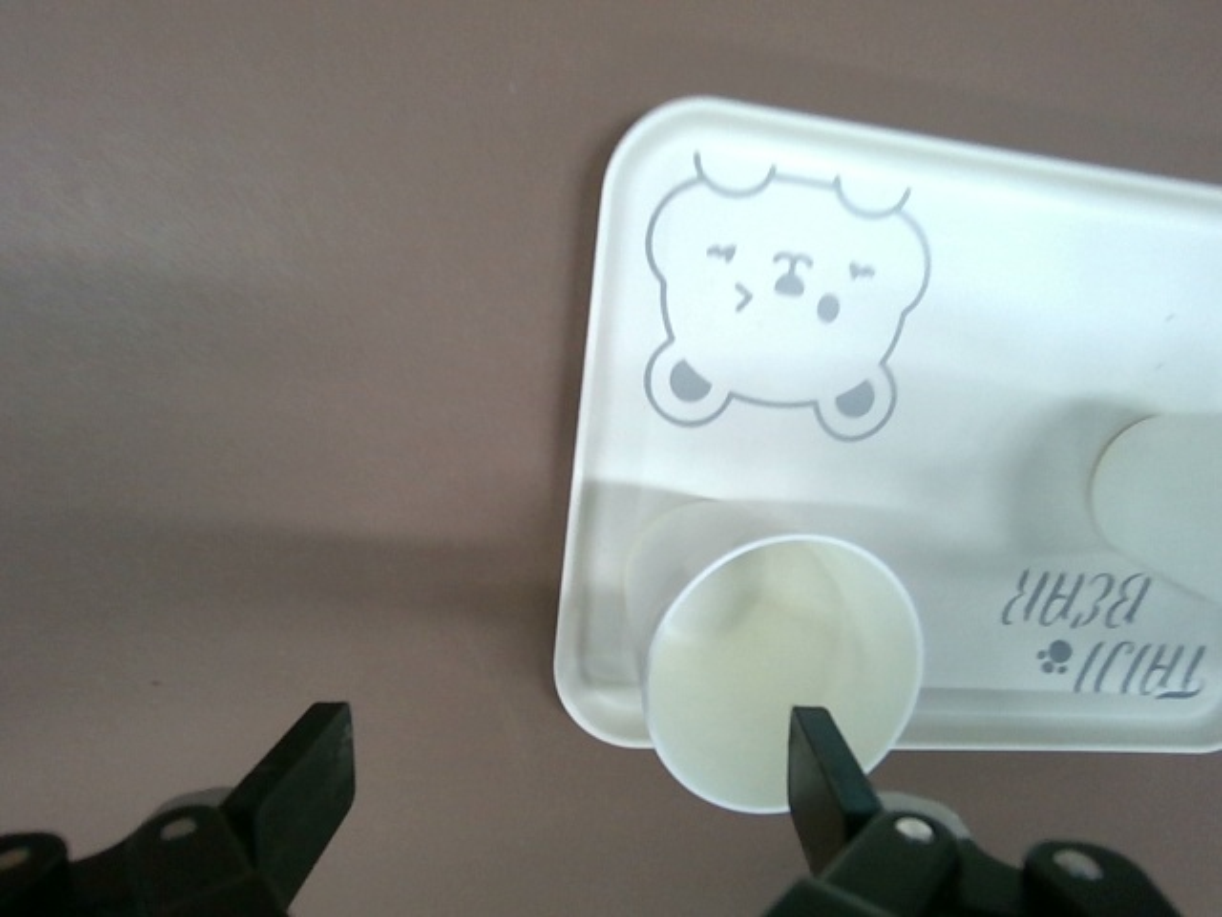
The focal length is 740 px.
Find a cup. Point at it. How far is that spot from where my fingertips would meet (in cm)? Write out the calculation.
Where the fingertips would meet: at (570, 746), depth ≈ 16.4 cm
Cup: at (760, 616), depth ≈ 27.2 cm
Ahead = object depth - fingertip depth = 27.2 - 16.4 = 10.8 cm
Right of the fingertips ≈ 6.3 cm
Down from the fingertips ≈ -0.7 cm
Total distance = √(ahead² + right² + down²) = √(10.8² + 6.3² + (-0.7)²) = 12.5 cm
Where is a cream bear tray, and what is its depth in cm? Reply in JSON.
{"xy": [892, 335], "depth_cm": 26.4}
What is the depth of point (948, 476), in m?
0.278
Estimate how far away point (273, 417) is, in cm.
23.9
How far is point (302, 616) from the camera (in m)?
0.252
